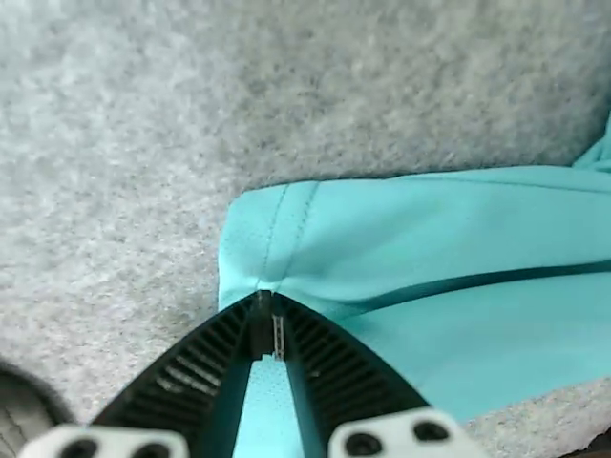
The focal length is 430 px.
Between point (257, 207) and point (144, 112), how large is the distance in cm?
3.9

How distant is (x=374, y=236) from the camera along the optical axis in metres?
0.127

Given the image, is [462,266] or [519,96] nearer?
[519,96]

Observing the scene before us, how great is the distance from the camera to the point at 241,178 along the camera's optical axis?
0.121 m

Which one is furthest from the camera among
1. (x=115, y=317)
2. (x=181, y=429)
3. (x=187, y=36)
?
(x=115, y=317)

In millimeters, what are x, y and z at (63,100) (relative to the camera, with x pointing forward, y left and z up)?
(108, 58, 31)

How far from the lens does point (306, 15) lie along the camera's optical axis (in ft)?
0.315

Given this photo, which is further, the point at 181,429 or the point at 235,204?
the point at 235,204

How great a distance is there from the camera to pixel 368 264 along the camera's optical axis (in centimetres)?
13.4

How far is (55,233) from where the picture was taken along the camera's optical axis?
13.4 cm

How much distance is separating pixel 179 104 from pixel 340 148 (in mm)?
42

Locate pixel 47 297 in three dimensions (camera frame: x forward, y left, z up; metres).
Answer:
(0.151, 0.086, -0.026)

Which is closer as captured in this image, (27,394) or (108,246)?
(108,246)

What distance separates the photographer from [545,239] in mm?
128

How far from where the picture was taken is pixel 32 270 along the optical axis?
14.4 centimetres

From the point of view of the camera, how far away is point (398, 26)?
0.097m

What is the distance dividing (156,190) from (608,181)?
126 millimetres

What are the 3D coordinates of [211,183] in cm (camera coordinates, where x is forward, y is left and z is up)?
(12.2, 2.4, 1.1)

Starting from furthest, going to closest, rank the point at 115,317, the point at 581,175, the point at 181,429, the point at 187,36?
the point at 115,317
the point at 581,175
the point at 187,36
the point at 181,429

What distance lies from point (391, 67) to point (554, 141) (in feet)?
0.160

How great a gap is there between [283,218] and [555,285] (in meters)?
0.090

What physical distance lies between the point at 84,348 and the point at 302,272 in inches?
3.79

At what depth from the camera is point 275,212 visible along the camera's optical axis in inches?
4.91
